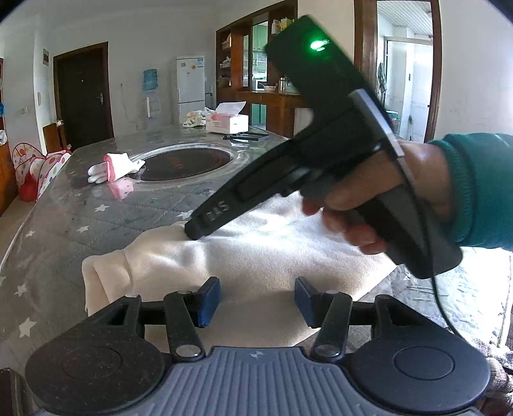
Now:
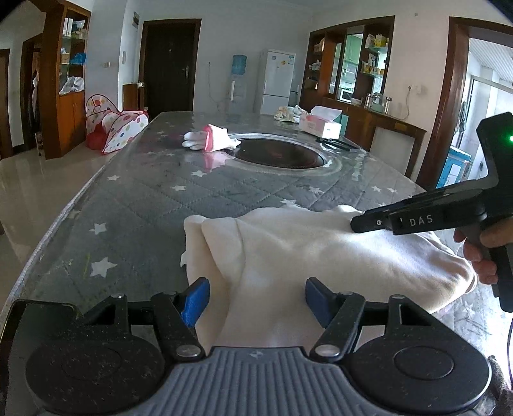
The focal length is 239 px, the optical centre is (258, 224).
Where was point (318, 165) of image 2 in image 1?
[224, 163]
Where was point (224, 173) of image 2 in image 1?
[125, 200]
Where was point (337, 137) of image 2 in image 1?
[246, 129]
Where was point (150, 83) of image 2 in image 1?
[69, 119]
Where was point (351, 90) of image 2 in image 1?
[265, 79]
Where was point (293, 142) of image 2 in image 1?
[200, 146]
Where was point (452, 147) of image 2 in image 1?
hidden
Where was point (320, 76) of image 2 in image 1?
[232, 72]
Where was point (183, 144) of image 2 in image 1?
[89, 180]
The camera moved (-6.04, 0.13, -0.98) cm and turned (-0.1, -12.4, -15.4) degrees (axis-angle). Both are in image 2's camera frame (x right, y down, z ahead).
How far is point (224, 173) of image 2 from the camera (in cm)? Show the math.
Match in image 1: (125, 200)
Lens distortion: too large to triangulate
Depth ≈ 37.3 cm
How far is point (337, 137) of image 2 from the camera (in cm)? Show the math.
Match in image 1: (246, 129)
Lens distortion: too large to triangulate
Depth ≈ 72.2 cm
